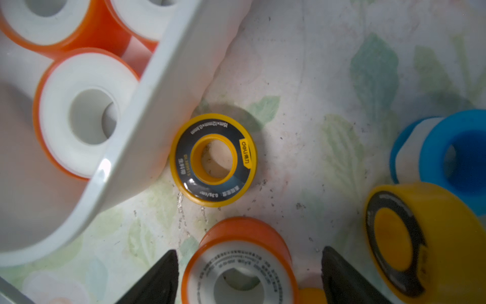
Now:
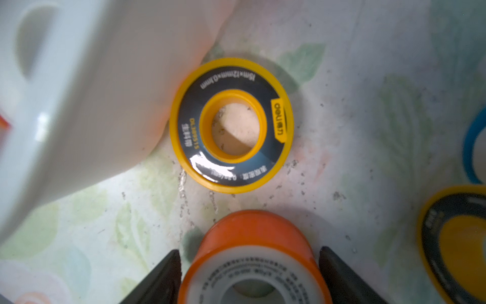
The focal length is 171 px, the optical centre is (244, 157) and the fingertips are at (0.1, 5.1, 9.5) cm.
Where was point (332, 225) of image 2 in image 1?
[297, 229]
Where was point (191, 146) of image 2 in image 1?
[185, 174]
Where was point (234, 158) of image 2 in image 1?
[216, 181]
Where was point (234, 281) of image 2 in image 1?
[223, 270]
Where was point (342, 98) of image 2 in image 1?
[295, 132]
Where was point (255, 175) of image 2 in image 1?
[231, 192]
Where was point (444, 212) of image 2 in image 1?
[374, 212]
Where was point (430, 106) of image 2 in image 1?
[360, 135]
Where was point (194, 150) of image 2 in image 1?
[187, 176]
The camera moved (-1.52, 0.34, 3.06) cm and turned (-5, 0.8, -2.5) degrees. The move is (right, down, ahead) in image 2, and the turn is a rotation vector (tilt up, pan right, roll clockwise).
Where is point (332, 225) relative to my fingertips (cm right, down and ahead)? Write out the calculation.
Same point in image 1: (297, 229)
Lens distortion: small
Corrected for the turn = (297, 229) rotated by (5, -0.8, 2.5) degrees = (290, 214)
Disparity in x = 290 − 332 = -42 px
Pixels from centre = 290 − 244 = 46 px
Depth = (focal length × move right − pixels from centre × move ahead) / disparity = (171 × (-1.52) − 46 × 3.06) / (-42) = (-259.92 − 140.76) / (-42) = -400.68 / (-42) = 9.5 cm
Right of the camera ≈ 4.9 cm
Down from the camera ≈ 3.5 cm
From the fingertips = (right, down, depth) − fingertips = (4.9, 3.5, 9.5) − (0.1, 5.1, 9.5) = (4.8, -1.6, 0.0) cm
Is that point where the fingertips would close? maybe
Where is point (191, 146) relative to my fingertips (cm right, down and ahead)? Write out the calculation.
Same point in image 1: (185, 174)
Lens distortion: small, but non-square pixels can throw off triangulation
Depth ≈ 7.6 cm
Right of the camera = (x − centre x) × depth / focal length = (191 − 244) × 7.6 / 171 = -2.4 cm
Down from the camera = (y − centre y) × depth / focal length = (146 − 157) × 7.6 / 171 = -0.5 cm
From the fingertips = (right, down, depth) − fingertips = (-2.4, -0.5, 7.6) − (0.1, 5.1, 9.5) = (-2.5, -5.6, -1.9) cm
Is that point where the fingertips would close? no
